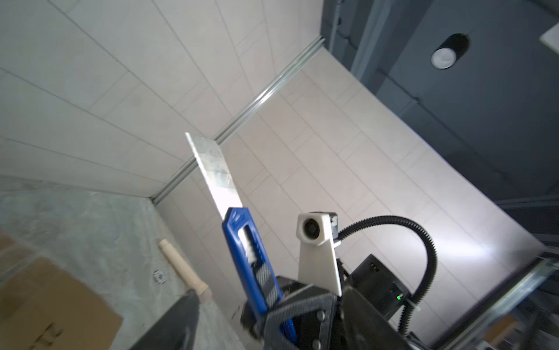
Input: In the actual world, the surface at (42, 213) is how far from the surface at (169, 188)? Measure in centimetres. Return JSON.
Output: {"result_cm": 42.7}
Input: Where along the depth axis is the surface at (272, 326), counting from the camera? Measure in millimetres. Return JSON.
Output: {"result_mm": 144}
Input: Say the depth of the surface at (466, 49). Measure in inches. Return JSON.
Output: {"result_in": 58.2}
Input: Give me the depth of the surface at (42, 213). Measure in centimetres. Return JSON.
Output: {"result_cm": 42.0}
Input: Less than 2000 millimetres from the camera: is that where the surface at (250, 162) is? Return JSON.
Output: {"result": true}
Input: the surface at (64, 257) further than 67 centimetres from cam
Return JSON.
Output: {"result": false}
